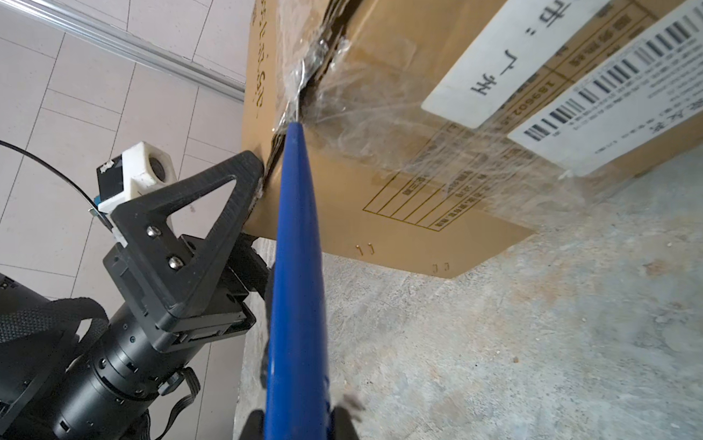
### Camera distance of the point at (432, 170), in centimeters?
18.6 centimeters

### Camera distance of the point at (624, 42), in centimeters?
13.9 centimeters

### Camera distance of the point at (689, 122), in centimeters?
18.7 centimeters

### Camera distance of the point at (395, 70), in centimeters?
13.4 centimeters

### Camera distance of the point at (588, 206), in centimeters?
23.6 centimeters

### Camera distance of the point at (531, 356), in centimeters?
24.6 centimeters

